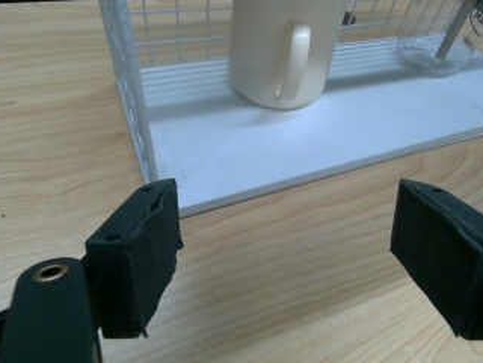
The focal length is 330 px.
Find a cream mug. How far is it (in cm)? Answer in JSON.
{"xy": [281, 49], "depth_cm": 21.7}
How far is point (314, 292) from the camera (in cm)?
19.2
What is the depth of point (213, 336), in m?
0.172
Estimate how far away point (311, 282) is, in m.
0.196
